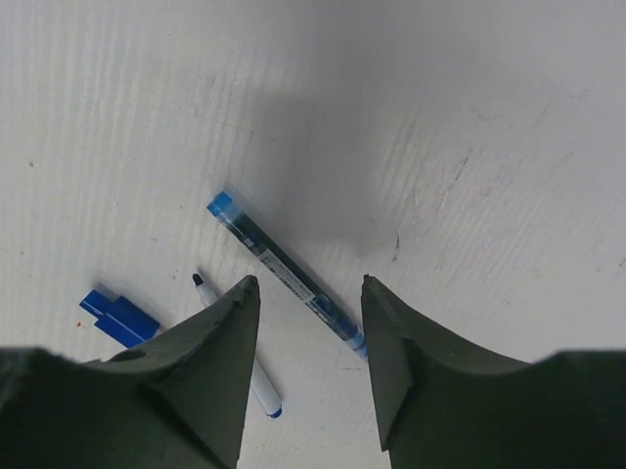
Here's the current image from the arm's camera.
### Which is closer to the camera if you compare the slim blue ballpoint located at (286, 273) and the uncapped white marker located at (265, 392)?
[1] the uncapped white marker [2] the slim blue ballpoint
[2] the slim blue ballpoint

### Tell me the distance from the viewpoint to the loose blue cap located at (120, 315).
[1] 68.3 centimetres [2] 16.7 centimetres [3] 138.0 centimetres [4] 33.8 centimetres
[2] 16.7 centimetres

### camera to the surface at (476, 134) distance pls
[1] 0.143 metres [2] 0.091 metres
[1] 0.143 metres

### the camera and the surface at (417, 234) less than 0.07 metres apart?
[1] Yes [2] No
[2] No

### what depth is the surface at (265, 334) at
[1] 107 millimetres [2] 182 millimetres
[2] 182 millimetres

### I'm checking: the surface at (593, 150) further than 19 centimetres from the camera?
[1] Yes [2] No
[2] No

